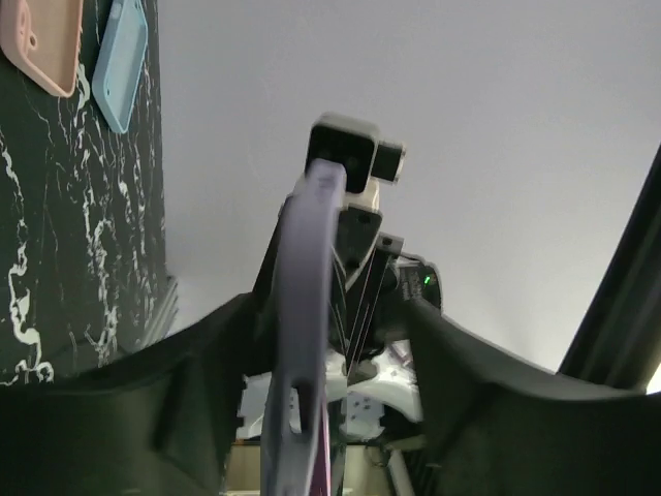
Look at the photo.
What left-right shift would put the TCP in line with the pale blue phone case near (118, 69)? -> Left by 22.5 centimetres
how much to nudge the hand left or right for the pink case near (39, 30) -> Left by 20.4 centimetres
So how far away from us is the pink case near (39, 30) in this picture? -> 27.9 centimetres
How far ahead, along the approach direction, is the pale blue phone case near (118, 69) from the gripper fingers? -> 33.3 centimetres
